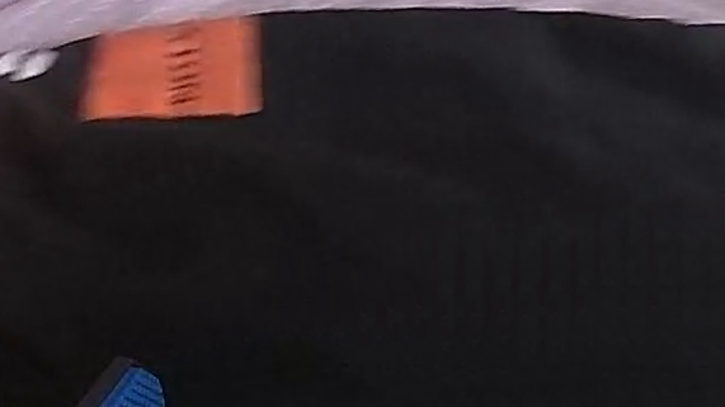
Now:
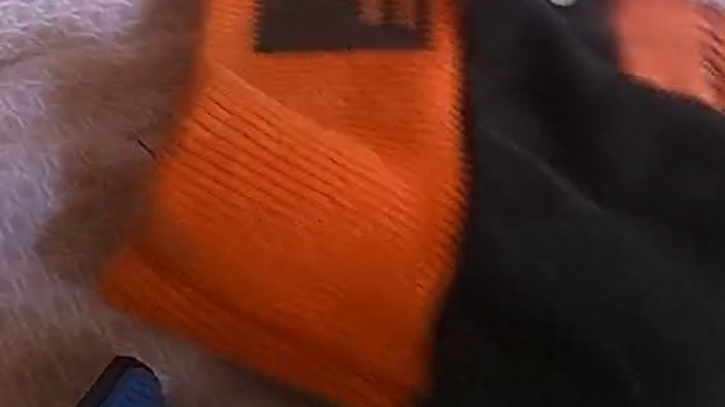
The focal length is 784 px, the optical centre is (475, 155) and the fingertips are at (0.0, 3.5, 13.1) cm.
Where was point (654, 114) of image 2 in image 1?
[103, 144]
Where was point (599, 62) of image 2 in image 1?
[61, 116]
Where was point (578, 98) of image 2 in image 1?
[44, 150]
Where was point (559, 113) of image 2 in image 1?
[38, 164]
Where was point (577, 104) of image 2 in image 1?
[45, 155]
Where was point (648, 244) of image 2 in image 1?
[94, 252]
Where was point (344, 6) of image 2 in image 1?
out of view
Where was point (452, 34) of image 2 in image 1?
out of view
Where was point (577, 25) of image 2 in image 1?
[46, 91]
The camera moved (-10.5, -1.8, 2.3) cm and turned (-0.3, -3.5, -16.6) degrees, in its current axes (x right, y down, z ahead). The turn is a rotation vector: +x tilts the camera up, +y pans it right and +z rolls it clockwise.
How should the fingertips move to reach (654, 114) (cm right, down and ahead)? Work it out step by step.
Same point in image 1: (103, 144)
Lens distortion: large, but it has little effect on this depth
With the camera's turn undone = (103, 144) rotated by (0.3, 3.5, 16.6) degrees = (178, 44)
Shift in x = 178 - 654 = -476 px
Pixels from centre = 178 - 475 = -297 px
Depth = (focal length * move right - pixels from centre * move ahead) / shift = (784 * (-10.5) - (-297) * 2.3) / (-476) = (-8232 - (-683.1)) / (-476) = -7548.9 / (-476) = 15.9 cm
Right of the camera = (x - centre x) * depth / focal length = (654 - 475) * 15.9 / 784 = 3.6 cm
Down from the camera = (y - centre y) * depth / focal length = (114 - 155) * 15.9 / 784 = -0.8 cm
Offset = (right, down, depth) - fingertips = (3.6, -0.8, 15.9) - (0.0, 3.5, 13.1) = (3.6, -4.3, 2.8) cm
Would the fingertips close on that exact spot? no
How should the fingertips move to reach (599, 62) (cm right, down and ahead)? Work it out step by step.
Same point in image 1: (61, 116)
Lens distortion: too large to triangulate
Depth ≈ 15.2 cm
Right of the camera = (x - centre x) * depth / focal length = (599 - 475) * 15.2 / 784 = 2.4 cm
Down from the camera = (y - centre y) * depth / focal length = (62 - 155) * 15.2 / 784 = -1.8 cm
Offset = (right, down, depth) - fingertips = (2.4, -1.8, 15.2) - (0.0, 3.5, 13.1) = (2.4, -5.3, 2.1) cm
Would the fingertips close on that exact spot? no
